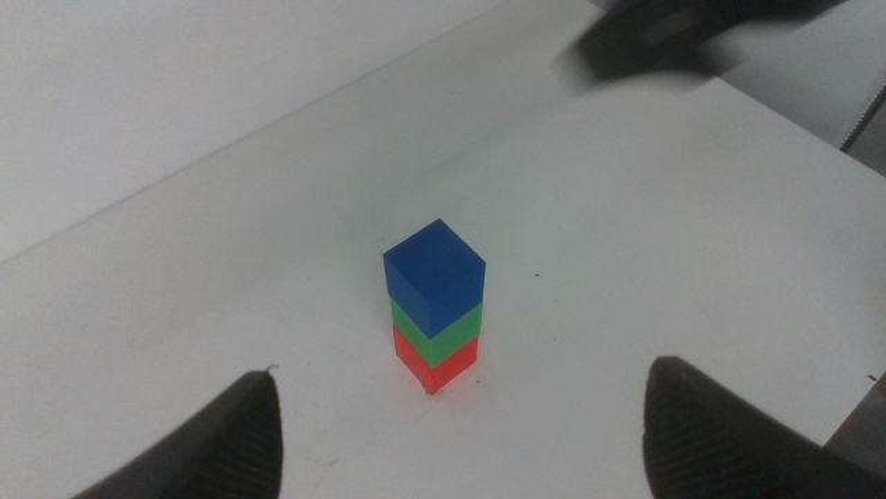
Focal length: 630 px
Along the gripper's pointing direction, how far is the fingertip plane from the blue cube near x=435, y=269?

28.6 centimeters

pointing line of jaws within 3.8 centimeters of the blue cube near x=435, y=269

no

